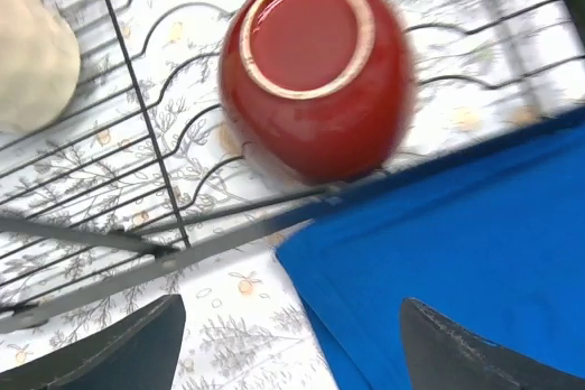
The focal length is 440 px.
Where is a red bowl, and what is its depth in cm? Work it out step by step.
Location: (316, 81)
Edges: (220, 82), (414, 82)
Apparent span = 414 - 220 = 194 px
Actual span: about 9.7 cm
Distance = focal length * actual span / apparent span = 440 * 9.7 / 194 = 22.0 cm
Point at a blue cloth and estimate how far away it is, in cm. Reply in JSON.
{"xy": [530, 243], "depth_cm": 25.7}
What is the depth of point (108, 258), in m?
0.31
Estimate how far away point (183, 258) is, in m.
0.29
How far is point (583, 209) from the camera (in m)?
0.25
